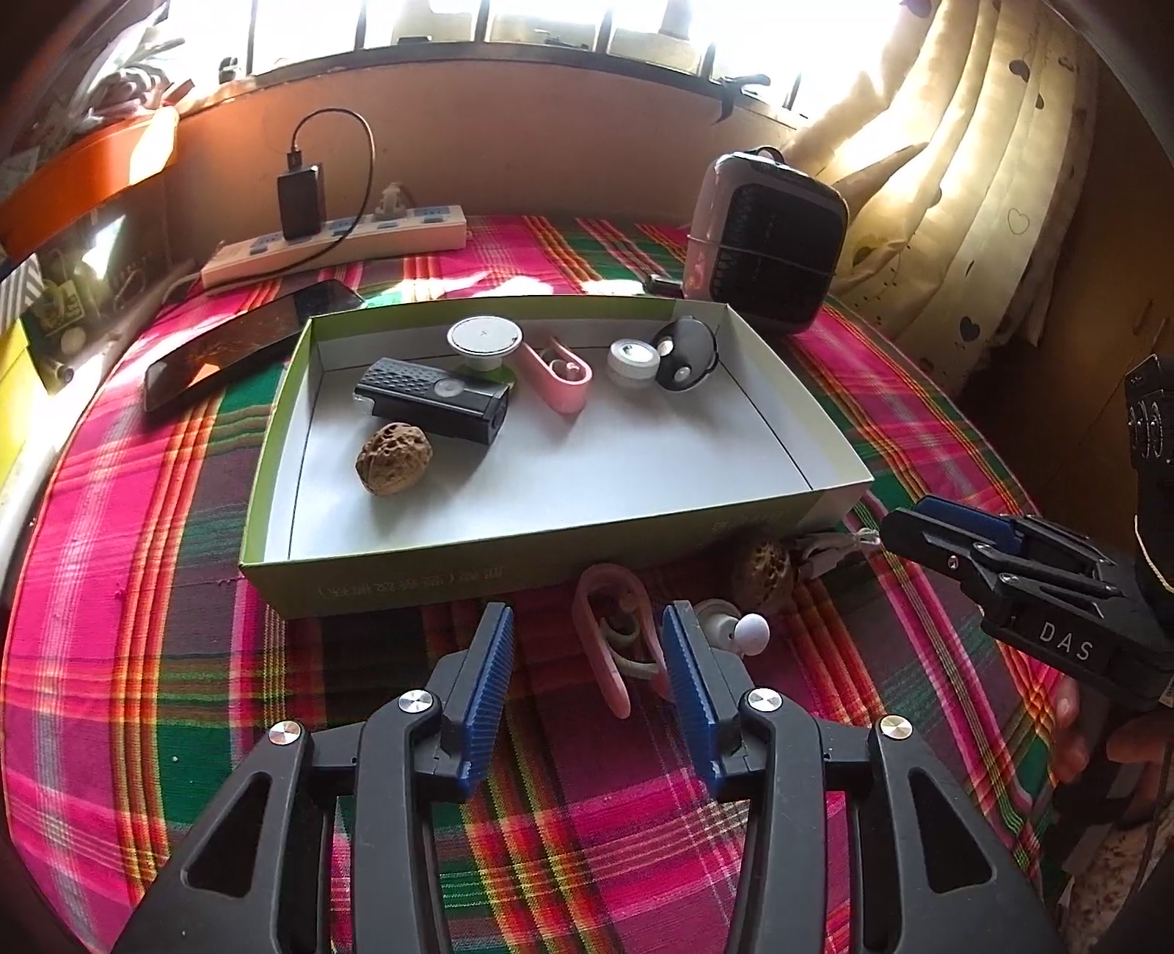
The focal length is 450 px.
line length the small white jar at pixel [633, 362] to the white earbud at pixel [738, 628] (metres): 0.14
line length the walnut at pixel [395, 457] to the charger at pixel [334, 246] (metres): 0.28
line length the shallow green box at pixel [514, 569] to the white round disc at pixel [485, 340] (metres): 0.11
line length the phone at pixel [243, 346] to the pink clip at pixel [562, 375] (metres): 0.20
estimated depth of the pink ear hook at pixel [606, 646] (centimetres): 13
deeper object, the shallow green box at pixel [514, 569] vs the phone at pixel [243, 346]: phone
